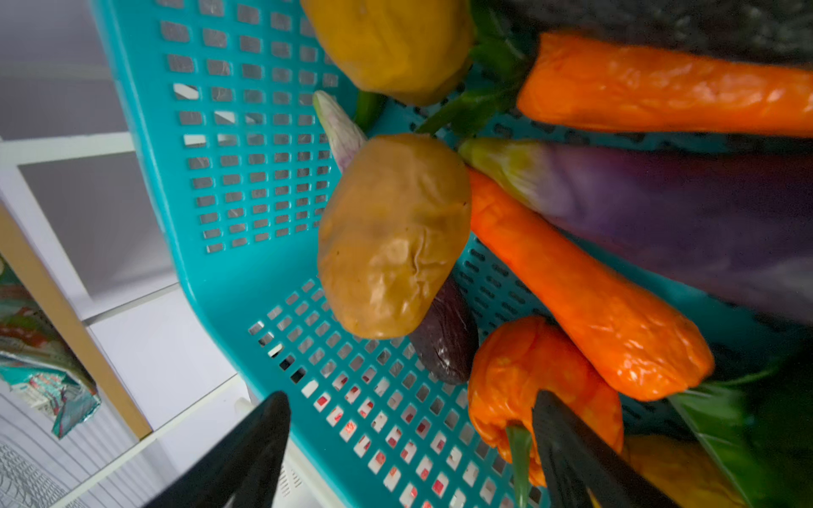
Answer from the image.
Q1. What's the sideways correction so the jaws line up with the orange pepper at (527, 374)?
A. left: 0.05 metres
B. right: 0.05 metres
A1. B

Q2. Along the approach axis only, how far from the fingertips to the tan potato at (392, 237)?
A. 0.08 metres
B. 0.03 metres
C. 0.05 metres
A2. B

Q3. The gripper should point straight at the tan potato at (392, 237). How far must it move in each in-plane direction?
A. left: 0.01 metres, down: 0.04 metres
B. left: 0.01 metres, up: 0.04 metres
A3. B

